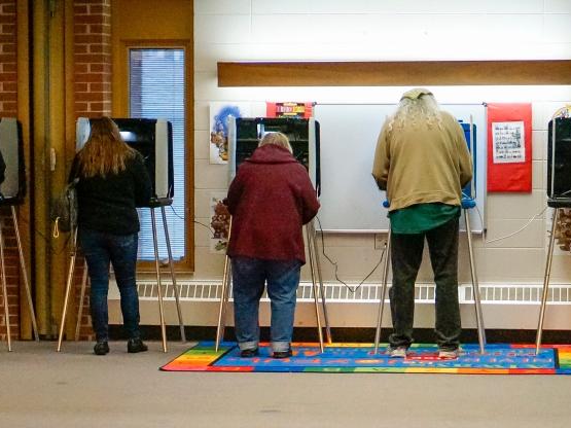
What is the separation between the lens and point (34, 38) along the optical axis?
833 cm

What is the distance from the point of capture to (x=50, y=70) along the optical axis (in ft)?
27.4

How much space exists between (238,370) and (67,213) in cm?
149

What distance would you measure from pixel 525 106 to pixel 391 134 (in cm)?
133

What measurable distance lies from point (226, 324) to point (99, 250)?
3.66 feet

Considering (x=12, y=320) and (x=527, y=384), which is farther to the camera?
(x=12, y=320)

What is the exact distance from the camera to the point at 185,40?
8.44m

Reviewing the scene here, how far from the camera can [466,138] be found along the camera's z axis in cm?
792

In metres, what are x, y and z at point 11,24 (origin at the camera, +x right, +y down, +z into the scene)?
(-1.77, -1.23, 8.33)

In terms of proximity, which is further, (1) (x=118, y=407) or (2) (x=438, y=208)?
(2) (x=438, y=208)

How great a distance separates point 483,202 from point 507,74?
84 cm

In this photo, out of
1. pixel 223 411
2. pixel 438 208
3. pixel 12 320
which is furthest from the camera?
pixel 12 320

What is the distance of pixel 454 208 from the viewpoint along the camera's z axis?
278 inches

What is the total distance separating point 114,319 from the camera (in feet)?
27.7

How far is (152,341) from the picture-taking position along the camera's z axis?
27.7ft

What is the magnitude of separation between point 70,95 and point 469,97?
2.61 metres

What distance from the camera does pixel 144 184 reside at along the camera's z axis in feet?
25.0

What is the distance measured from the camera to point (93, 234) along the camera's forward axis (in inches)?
299

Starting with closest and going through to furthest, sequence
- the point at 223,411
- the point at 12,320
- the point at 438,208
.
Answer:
the point at 223,411 < the point at 438,208 < the point at 12,320

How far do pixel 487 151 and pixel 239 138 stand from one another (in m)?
1.61

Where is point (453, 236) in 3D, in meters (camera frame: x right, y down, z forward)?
(0.95, 0.13, 7.09)

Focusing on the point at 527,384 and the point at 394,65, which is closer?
the point at 527,384

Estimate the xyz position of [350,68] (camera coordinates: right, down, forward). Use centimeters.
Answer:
(42, -94, 816)
